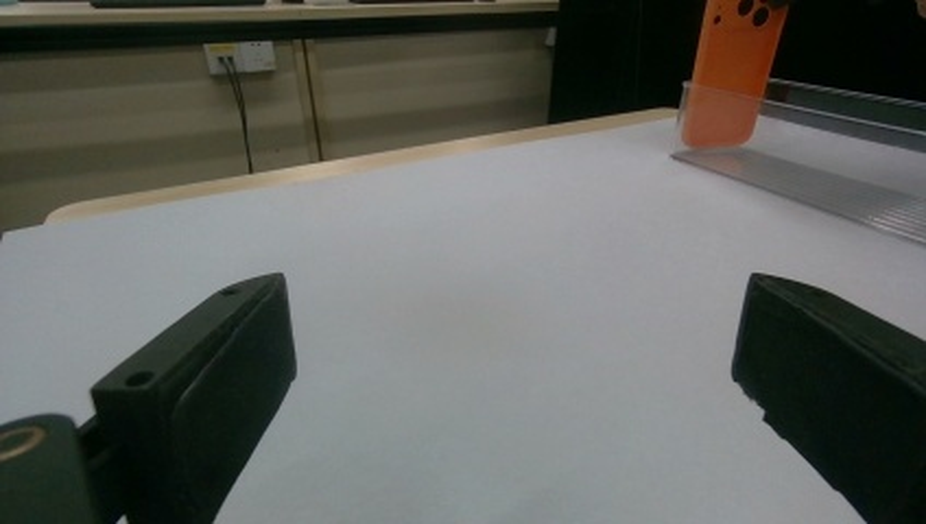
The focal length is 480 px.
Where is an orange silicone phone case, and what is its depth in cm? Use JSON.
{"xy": [741, 27], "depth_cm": 42.7}
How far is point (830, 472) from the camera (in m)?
0.074
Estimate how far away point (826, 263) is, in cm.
31.0
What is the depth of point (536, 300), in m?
0.273
